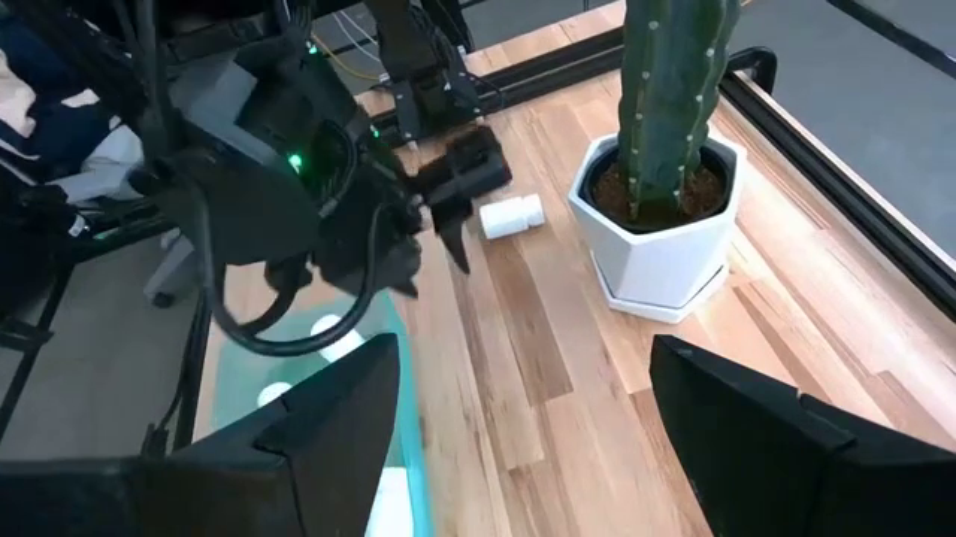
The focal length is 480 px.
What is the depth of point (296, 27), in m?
0.22
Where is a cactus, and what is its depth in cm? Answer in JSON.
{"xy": [678, 30], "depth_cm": 27.6}
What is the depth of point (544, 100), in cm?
71.7
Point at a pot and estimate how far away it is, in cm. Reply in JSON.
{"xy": [662, 270], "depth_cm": 39.6}
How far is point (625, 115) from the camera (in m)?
0.35
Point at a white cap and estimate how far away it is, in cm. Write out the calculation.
Pixel: (513, 215)
Endpoints: (483, 223), (541, 208)
Apparent span = √((541 − 483)² + (223 − 208)²) = 60 px
True span ≈ 6.8 cm
Depth = focal length × true span / apparent span = 480 × 6.8 / 60 = 54.4 cm
